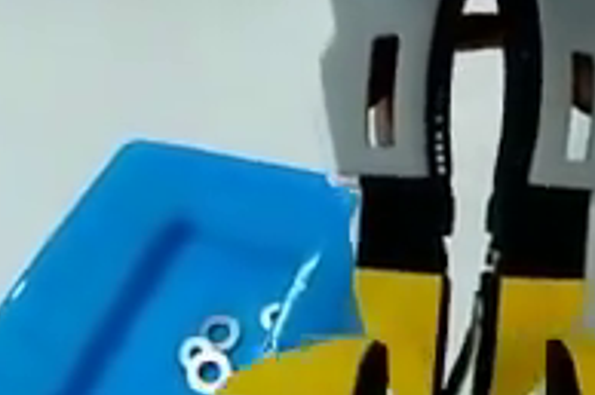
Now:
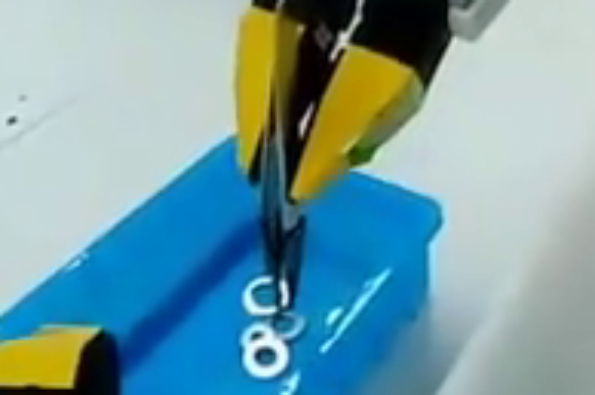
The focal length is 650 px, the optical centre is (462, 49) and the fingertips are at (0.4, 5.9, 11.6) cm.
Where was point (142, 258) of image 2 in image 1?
[66, 295]
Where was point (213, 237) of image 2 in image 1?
[132, 252]
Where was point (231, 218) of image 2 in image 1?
[147, 229]
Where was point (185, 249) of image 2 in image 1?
[108, 275]
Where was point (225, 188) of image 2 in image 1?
[135, 195]
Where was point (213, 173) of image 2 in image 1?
[119, 182]
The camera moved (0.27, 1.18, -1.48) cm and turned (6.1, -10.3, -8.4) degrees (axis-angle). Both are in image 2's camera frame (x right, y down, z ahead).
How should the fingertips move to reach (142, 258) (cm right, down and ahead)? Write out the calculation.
In image 1: (66, 295)
Lens distortion: too large to triangulate
Depth ~ 25.8 cm
Right of the camera ~ -14.5 cm
Down from the camera ~ 9.5 cm
From the fingertips = (right, down, depth) - fingertips = (-14.5, 9.5, 25.8) - (0.4, 5.9, 11.6) = (-14.9, 3.6, 14.2) cm
Between the fingers? no
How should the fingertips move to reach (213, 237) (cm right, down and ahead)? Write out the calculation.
In image 1: (132, 252)
Lens distortion: too large to triangulate
Depth ~ 29.8 cm
Right of the camera ~ -12.4 cm
Down from the camera ~ 9.4 cm
From the fingertips = (right, down, depth) - fingertips = (-12.4, 9.4, 29.8) - (0.4, 5.9, 11.6) = (-12.8, 3.5, 18.2) cm
Between the fingers? no
